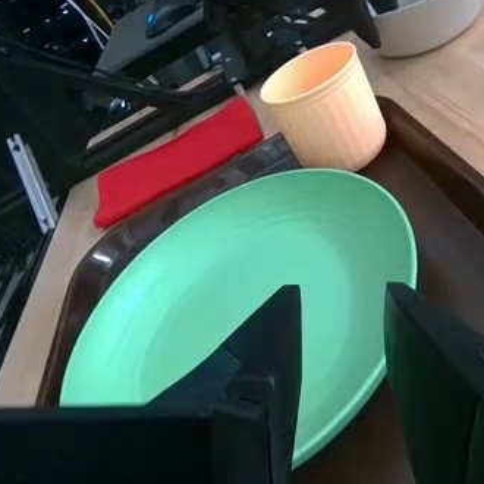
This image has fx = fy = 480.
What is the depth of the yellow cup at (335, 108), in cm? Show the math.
True span ≈ 8.0 cm
Edges: (282, 131), (373, 93)
Span in pixels = √((373 - 282)² + (131 - 93)²) = 99 px
Depth = focal length · true span / span in pixels = 480 · 8.0 / 99 = 38.8 cm
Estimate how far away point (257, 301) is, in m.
0.346
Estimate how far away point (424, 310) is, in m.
0.086
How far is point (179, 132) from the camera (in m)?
0.705
